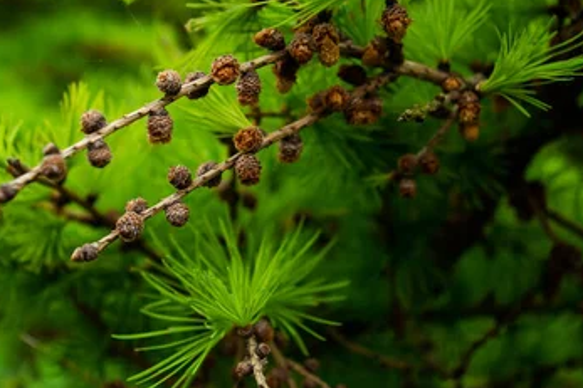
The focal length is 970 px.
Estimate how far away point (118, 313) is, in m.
0.36
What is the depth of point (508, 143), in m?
0.36
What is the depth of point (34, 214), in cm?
32.7
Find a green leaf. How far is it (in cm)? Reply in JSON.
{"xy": [533, 66], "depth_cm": 27.5}
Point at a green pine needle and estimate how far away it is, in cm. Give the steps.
Pixel: (229, 298)
Endpoints: (118, 338), (328, 249)
Apparent span = √((328 - 118)² + (338 - 249)²) = 228 px
Physical span ≈ 6.9 cm
Depth = focal length × physical span / apparent span = 970 × 6.9 / 228 = 29.4 cm
